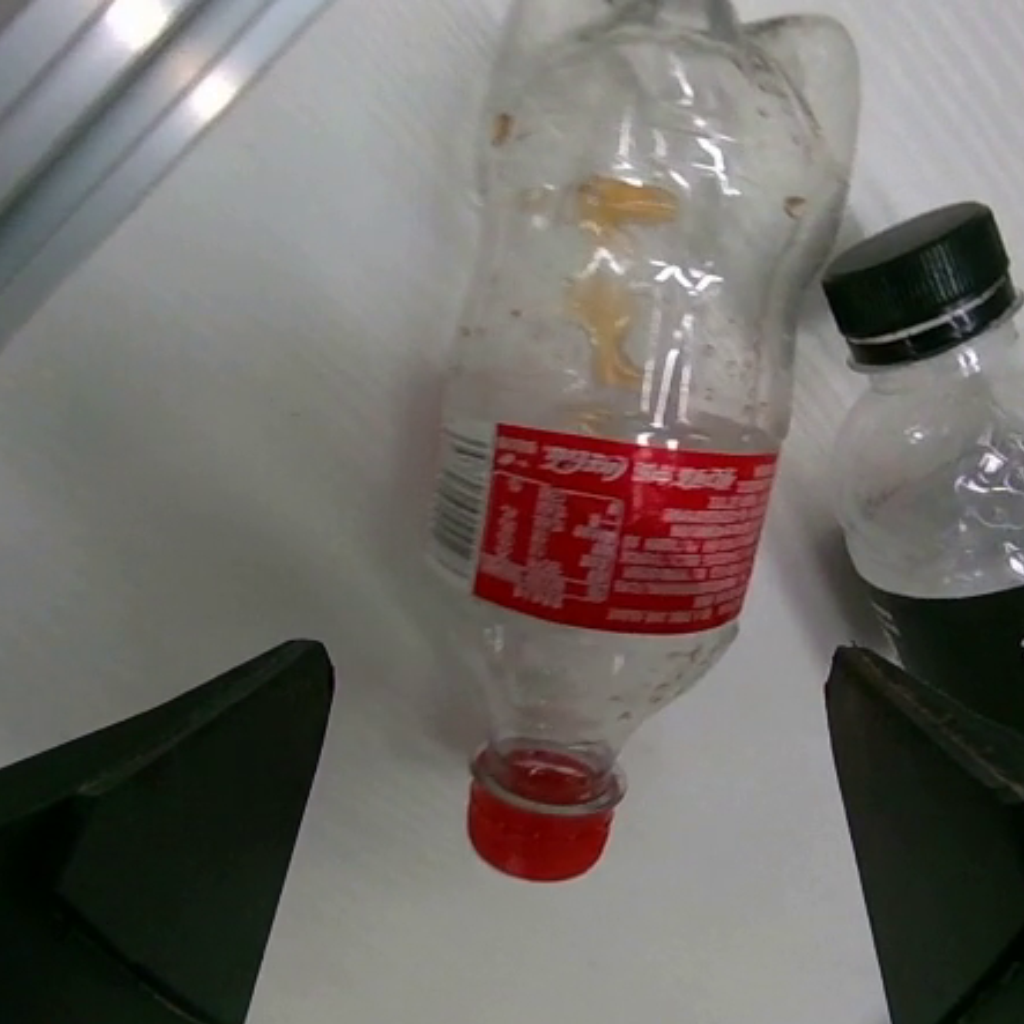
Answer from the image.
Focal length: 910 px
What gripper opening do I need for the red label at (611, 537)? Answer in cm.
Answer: 3 cm
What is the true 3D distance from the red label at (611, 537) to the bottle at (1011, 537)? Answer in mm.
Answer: 74 mm
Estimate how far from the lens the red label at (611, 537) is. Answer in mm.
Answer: 140 mm
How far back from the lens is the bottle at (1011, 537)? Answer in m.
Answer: 0.16 m
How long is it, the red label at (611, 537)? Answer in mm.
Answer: 45 mm
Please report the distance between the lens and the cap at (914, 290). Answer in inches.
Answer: 6 in
